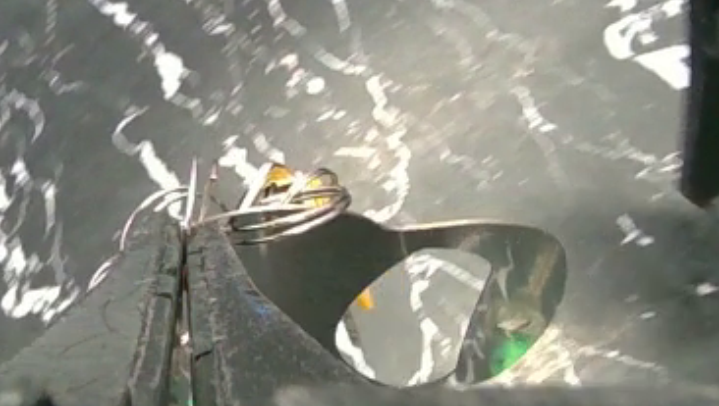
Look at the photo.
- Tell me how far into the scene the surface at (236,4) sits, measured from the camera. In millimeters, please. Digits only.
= 472
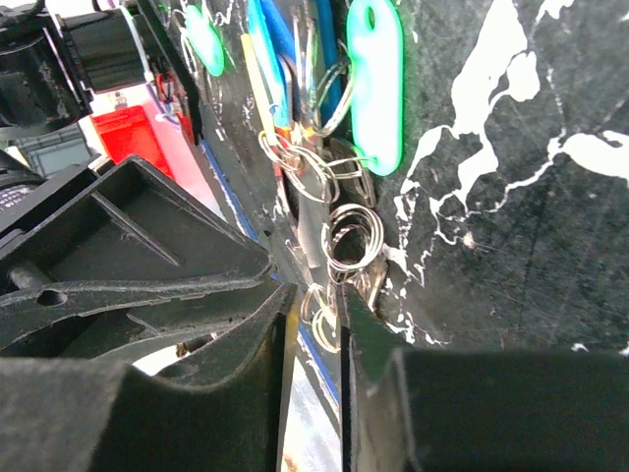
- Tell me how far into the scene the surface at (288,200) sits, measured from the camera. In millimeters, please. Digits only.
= 216
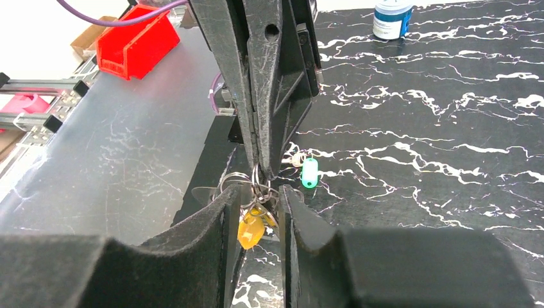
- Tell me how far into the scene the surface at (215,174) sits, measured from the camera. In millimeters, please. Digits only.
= 447
